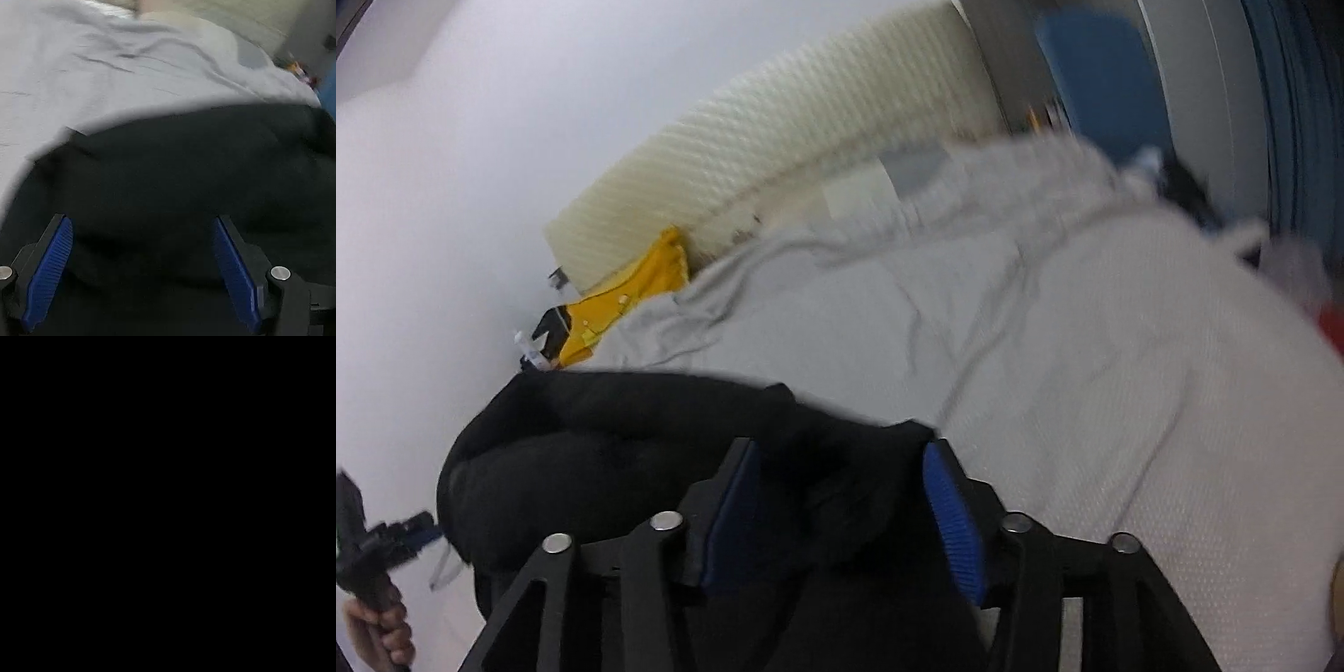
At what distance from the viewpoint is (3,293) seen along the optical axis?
0.215 ft

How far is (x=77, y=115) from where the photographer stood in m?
0.47

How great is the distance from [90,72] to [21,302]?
0.58 m

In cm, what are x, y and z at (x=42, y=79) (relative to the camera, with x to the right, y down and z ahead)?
(-24.7, -17.4, 48.4)

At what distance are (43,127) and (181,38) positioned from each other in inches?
21.24

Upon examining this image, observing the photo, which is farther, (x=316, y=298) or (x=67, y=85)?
(x=67, y=85)

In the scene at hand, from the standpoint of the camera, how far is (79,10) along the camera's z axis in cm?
60.9

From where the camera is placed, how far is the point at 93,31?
2.019 feet

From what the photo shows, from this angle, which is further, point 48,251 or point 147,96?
point 147,96

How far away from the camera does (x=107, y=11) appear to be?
0.96m

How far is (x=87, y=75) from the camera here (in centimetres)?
55.9

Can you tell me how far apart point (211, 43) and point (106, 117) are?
2.058ft

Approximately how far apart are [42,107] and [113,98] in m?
0.17

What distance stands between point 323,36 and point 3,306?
184.3 centimetres

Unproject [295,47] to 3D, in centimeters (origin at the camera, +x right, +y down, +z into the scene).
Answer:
(77.8, -69.0, 139.6)

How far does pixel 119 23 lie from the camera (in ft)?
2.20

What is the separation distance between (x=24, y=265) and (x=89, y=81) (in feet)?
1.74

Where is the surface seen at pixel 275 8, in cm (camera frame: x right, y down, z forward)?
(57.6, -80.0, 117.0)

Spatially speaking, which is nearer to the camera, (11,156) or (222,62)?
(11,156)

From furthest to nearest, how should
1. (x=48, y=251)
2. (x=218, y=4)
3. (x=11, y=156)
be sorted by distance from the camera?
(x=218, y=4), (x=11, y=156), (x=48, y=251)

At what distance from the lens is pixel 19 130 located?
0.39 meters

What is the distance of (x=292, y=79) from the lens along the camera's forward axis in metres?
1.04

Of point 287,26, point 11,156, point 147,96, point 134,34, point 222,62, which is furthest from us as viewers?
point 287,26
